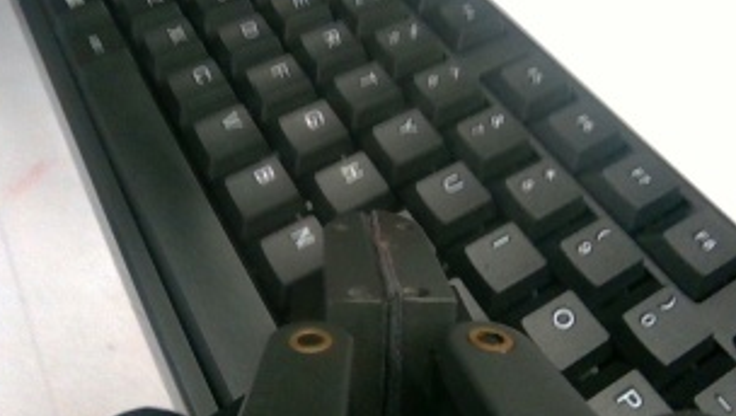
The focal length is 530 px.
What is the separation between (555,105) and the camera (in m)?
0.14

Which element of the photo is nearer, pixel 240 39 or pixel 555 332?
pixel 555 332

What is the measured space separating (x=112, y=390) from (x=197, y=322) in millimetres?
29

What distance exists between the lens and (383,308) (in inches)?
2.95

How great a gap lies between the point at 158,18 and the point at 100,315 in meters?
0.09

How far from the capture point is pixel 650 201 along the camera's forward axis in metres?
0.13

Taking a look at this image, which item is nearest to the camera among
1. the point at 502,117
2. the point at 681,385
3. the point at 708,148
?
the point at 681,385

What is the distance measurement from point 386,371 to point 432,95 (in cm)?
8.3

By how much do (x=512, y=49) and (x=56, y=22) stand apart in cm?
13.2

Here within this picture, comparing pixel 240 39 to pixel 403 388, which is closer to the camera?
pixel 403 388

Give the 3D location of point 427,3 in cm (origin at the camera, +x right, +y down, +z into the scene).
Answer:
(1.7, -6.1, 16.1)

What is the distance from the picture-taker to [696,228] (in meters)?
0.12

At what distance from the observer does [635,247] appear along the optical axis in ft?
0.39

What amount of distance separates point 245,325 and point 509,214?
65 mm

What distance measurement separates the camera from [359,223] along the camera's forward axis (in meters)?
0.10

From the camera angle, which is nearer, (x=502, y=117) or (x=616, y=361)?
(x=616, y=361)

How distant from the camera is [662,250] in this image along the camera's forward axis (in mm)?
122

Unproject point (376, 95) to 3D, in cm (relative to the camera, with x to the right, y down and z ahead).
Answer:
(0.2, -2.9, 13.8)

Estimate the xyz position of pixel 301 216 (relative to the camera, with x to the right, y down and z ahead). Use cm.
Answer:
(-1.6, 0.2, 12.0)

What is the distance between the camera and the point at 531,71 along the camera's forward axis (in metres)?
0.15

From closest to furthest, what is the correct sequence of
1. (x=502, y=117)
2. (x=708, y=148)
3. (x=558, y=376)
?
1. (x=558, y=376)
2. (x=502, y=117)
3. (x=708, y=148)

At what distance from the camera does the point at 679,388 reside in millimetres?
107
